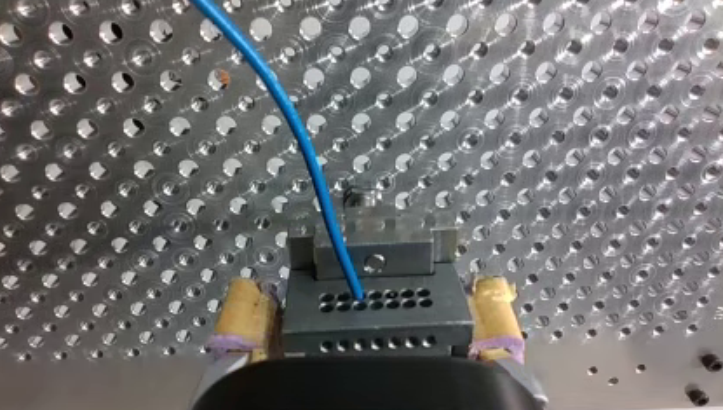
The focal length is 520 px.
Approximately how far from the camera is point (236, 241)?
10.62 inches

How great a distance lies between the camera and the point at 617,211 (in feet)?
0.885

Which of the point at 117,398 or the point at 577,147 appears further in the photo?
the point at 117,398

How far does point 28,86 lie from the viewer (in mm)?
230

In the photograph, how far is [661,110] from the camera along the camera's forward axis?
0.247m

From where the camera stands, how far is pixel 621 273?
0.287 metres

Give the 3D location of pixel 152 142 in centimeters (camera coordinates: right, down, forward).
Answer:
(-9.7, -2.9, 24.5)

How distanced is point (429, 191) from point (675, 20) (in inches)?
5.06

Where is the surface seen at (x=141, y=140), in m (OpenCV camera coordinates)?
(-0.101, -0.030, 0.244)

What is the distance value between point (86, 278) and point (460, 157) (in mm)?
203

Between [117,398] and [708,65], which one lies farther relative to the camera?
[117,398]

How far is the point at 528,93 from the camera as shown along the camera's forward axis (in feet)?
0.791

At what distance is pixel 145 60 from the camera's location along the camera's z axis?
229 mm

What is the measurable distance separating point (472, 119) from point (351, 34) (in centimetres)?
6.8

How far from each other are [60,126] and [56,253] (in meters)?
0.069

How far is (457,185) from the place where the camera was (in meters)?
0.261

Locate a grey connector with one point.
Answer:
(401, 325)
